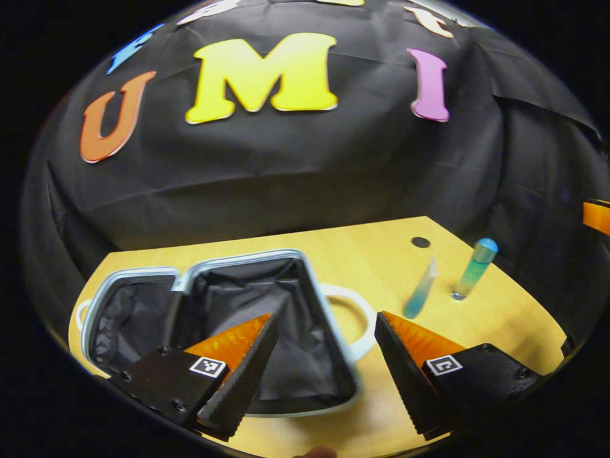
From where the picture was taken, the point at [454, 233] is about 634 millimetres away.
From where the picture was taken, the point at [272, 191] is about 469 millimetres away.
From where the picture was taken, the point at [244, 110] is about 363 millimetres away.
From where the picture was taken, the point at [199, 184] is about 427 millimetres away.
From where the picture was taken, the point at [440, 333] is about 225 millimetres away.
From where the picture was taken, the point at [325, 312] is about 232 millimetres away.
